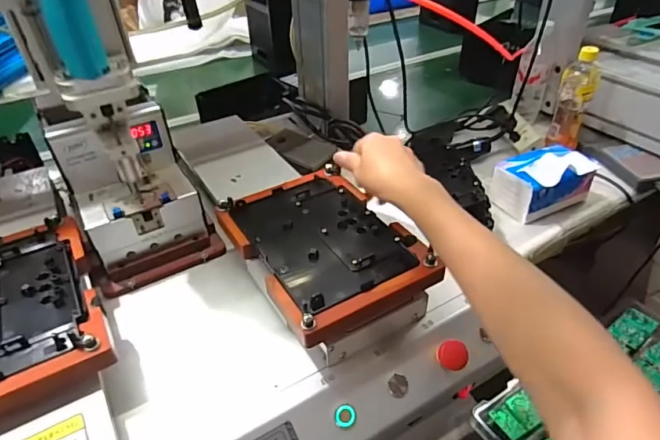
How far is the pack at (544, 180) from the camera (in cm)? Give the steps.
Edges: (492, 204), (593, 160)
Physical size ≈ 20.5 cm
Size in the image = sqrt((593 - 492)^2 + (204 - 160)^2) = 110 px
Focal length ≈ 450 px
Distance = focal length * physical size / size in the image = 450 * 20.5 / 110 = 83.9 cm
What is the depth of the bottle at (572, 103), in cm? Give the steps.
Edges: (588, 45), (563, 146)
Physical size ≈ 21.4 cm
Size in the image = sqrt((588 - 563)^2 + (146 - 45)^2) = 104 px
Distance = focal length * physical size / size in the image = 450 * 21.4 / 104 = 92.6 cm
